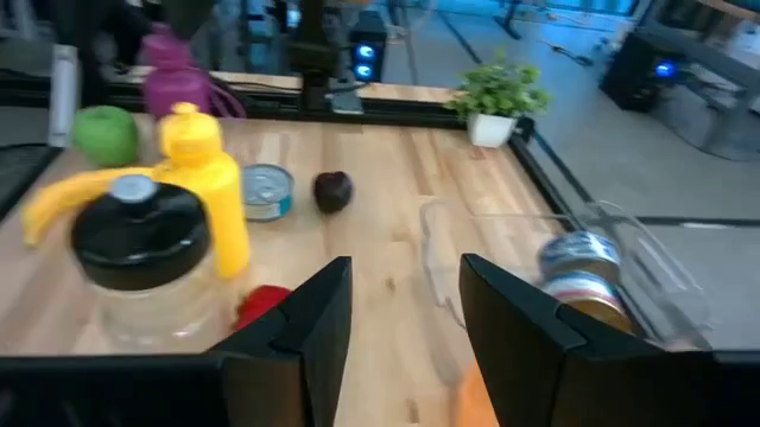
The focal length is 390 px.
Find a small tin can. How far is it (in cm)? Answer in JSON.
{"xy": [267, 179], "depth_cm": 51.3}
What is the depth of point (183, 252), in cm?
20.6
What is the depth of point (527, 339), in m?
0.069
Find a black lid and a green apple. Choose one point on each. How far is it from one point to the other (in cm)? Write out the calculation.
Black lid: pixel (140, 230), depth ≈ 19.7 cm
Green apple: pixel (107, 136), depth ≈ 50.7 cm
Difference across the image ≈ 26.0 cm
Depth difference = 50.7 − 19.7 = 31.0 cm
Distance = √(difference across the image² + depth difference²) = √(26.0² + 31.0²) = 40.5 cm
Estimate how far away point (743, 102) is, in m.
2.630
